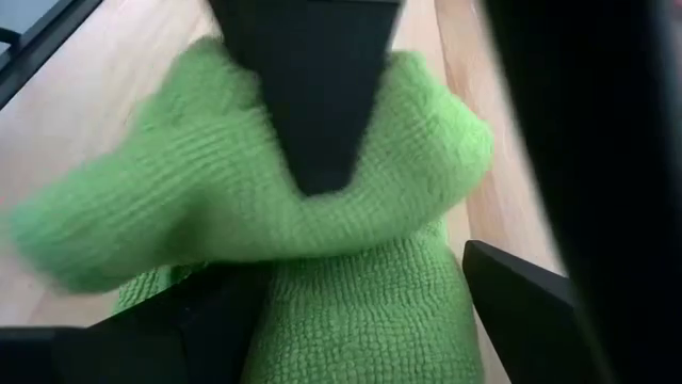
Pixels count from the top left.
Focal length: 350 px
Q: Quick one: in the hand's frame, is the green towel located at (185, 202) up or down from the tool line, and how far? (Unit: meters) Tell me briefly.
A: 0.03 m up relative to the gripper axis.
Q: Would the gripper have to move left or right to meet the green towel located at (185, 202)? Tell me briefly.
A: Should be left.
